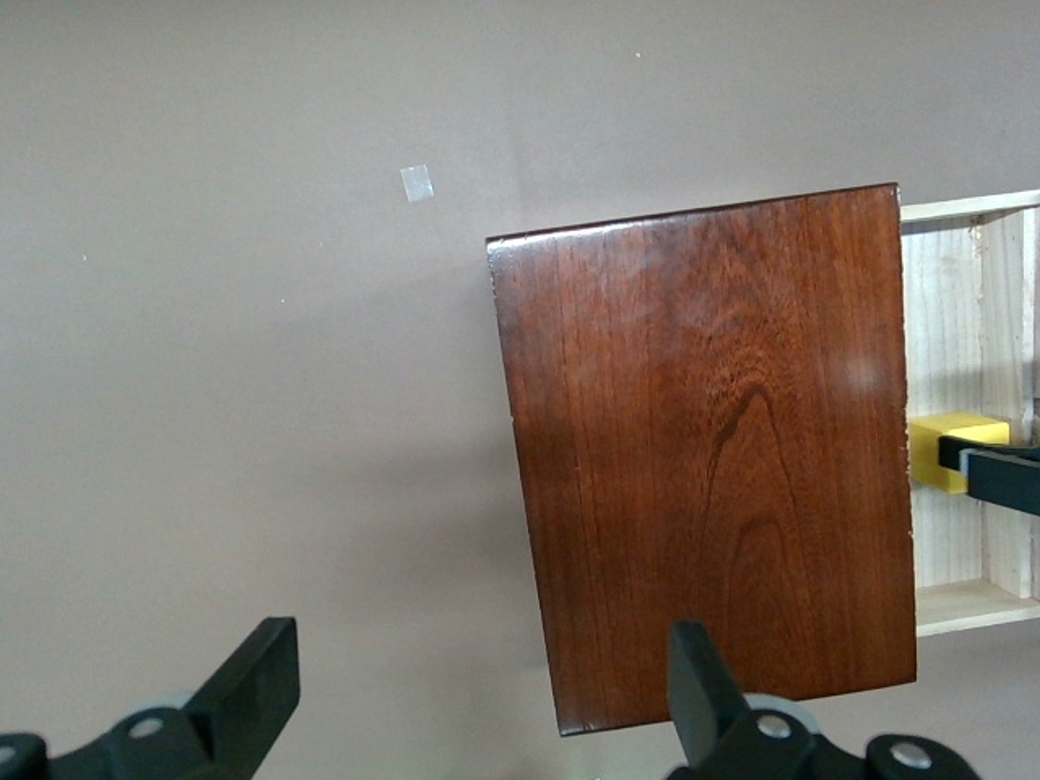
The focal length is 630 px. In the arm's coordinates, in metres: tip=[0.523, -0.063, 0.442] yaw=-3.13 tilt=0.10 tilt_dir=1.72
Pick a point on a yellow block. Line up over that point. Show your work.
Yellow block: pixel (980, 429)
Going straight down, the gripper lands at: (507, 375)
Error right in the picture ≈ 0.345 m
Error up in the picture ≈ -0.022 m
Picture right, in the arm's axes = (cos(yaw), sin(yaw)) = (cos(-3.13), sin(-3.13)) = (-1.000, -0.012)
Picture up, in the arm's axes = (-sin(yaw), cos(yaw)) = (0.012, -1.000)
Move = error right × picture right + error up × picture up = 0.345 × (-1.000, -0.012) + (-0.022) × (0.012, -1.000) = (-0.345, 0.018) m
New position = tip + move = (0.523, -0.063) + (-0.345, 0.018) = (0.178, -0.045) m
Length of the move = √((-0.345)² + 0.018²) = 0.345 m
Already lined up (within 0.02 m)? 0.345 ≥ 0.02, so no
